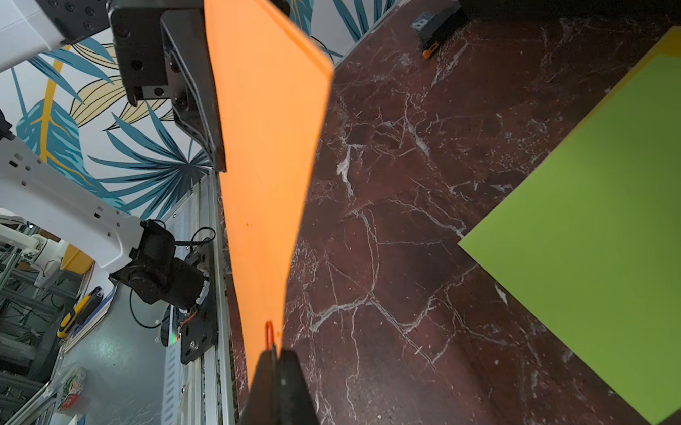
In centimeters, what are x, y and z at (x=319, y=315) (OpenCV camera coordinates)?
(-2.8, 10.6, 39.6)

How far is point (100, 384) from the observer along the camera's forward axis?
23.37 inches

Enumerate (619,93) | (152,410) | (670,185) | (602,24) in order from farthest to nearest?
(152,410) → (602,24) → (619,93) → (670,185)

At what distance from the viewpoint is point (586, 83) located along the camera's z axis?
345 mm

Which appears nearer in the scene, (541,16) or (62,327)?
(541,16)

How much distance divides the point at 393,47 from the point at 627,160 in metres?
0.351

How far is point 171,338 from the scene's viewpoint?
53.3cm

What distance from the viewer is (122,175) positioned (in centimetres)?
69.4

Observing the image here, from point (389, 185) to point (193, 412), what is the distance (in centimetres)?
36.4

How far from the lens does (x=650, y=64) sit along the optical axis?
32.0 centimetres

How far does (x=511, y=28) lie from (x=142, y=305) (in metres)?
0.731

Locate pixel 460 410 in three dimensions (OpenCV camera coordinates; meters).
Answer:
(0.083, 0.133, 0.287)

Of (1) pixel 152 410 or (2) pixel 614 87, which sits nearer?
(2) pixel 614 87

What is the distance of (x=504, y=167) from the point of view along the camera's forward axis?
0.353 meters

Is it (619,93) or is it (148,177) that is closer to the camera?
(619,93)

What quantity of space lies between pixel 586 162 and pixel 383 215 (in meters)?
0.180

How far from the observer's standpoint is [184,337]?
0.501m

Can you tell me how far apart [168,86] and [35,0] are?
0.127m

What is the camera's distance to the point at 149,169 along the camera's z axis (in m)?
0.711

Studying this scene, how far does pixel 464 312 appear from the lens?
0.316 meters

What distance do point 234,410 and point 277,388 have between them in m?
0.392

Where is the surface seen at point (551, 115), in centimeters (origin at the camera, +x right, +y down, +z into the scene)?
(19.0, -8.6, 35.0)

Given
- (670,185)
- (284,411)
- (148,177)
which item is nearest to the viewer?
(284,411)
